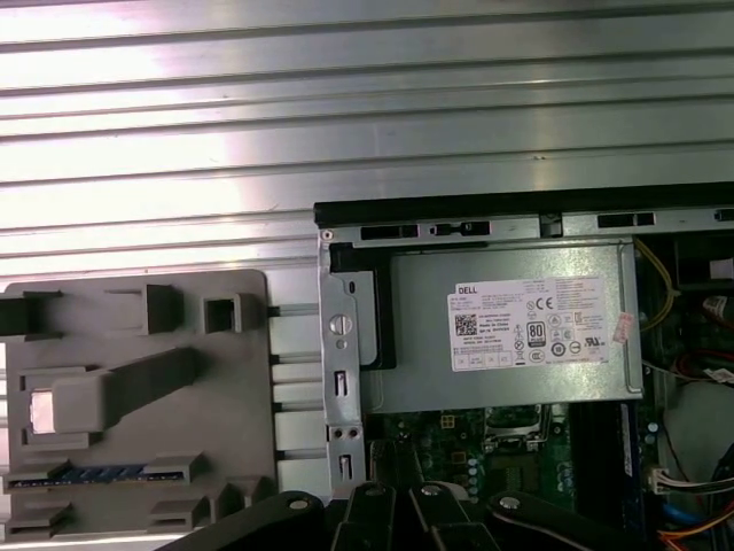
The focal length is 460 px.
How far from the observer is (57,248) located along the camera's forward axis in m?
0.383

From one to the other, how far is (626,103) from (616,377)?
277 mm

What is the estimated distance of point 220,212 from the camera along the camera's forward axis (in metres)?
0.382

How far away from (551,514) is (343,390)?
0.119 metres

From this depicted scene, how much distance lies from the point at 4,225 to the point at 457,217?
39.3 centimetres

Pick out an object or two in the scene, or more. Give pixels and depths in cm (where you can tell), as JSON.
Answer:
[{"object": "slatted metal table", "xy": [343, 92], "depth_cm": 38.5}, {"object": "cpu", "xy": [45, 409]}]

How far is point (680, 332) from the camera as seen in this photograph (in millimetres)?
349

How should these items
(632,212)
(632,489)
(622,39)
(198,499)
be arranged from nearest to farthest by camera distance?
(632,212) → (632,489) → (198,499) → (622,39)

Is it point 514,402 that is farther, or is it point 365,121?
point 365,121

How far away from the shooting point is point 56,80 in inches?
15.24

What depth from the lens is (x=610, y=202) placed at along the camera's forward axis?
209 mm

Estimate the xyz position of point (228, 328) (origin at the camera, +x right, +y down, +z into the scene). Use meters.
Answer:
(-0.111, 0.038, 0.365)

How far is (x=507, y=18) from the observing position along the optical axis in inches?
15.22

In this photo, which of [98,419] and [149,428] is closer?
[98,419]

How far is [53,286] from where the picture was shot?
37.5cm

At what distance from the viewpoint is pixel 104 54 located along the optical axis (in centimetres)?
38.7

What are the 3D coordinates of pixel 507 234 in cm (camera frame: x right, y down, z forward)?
(6.5, -2.2, 21.1)

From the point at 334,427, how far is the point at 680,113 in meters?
0.395
